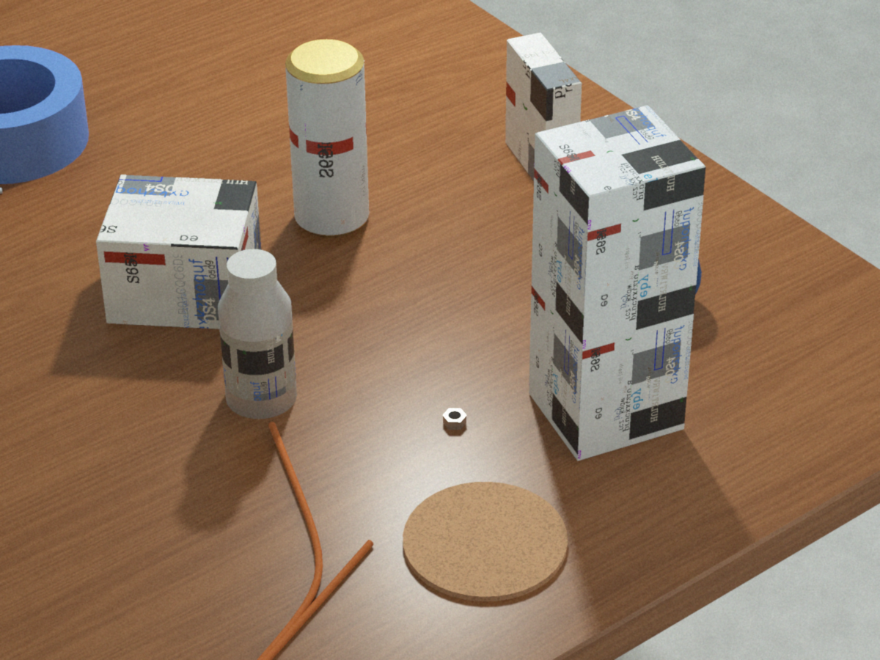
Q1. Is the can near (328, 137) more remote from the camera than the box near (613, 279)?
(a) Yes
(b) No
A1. (a)

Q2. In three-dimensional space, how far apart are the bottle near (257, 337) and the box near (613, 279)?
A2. 0.2 m.

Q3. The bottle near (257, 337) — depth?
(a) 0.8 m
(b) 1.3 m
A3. (b)

